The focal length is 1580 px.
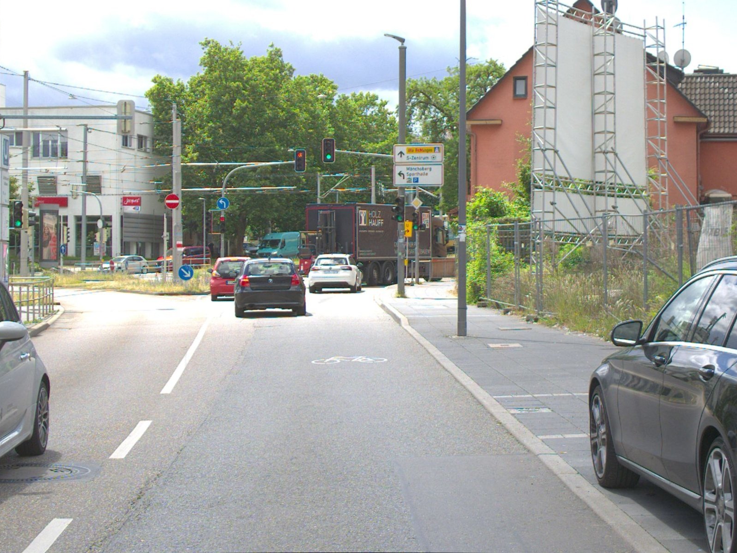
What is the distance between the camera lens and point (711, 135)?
6130cm

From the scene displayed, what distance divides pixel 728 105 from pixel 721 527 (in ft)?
205

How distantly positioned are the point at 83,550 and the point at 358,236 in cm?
6118

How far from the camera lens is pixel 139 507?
33.1 feet

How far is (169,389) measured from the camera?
19537 mm

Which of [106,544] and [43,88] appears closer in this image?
[106,544]

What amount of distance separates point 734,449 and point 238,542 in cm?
276

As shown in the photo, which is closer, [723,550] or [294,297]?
[723,550]

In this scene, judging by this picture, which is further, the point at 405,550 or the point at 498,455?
the point at 498,455

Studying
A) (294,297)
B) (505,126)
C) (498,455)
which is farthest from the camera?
(505,126)

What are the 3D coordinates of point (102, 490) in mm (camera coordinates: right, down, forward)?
(-1817, 1447, 10732)

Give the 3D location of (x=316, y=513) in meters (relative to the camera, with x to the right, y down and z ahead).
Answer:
(-0.32, 1.45, 9.70)

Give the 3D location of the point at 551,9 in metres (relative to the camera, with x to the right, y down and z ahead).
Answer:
(4.40, -6.38, 38.06)

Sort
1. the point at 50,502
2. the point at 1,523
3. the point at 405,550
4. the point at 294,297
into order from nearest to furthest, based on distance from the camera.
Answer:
the point at 405,550 < the point at 1,523 < the point at 50,502 < the point at 294,297

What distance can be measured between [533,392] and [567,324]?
40.5 ft

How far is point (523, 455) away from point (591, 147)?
94.2ft

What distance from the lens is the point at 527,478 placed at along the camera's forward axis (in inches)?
435

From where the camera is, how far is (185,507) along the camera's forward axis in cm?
1020

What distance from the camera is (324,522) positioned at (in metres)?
9.22

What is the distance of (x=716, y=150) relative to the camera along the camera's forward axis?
66.9m

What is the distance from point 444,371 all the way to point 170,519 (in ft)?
38.8

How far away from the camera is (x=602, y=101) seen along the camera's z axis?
4074 cm

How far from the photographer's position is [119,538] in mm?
8870
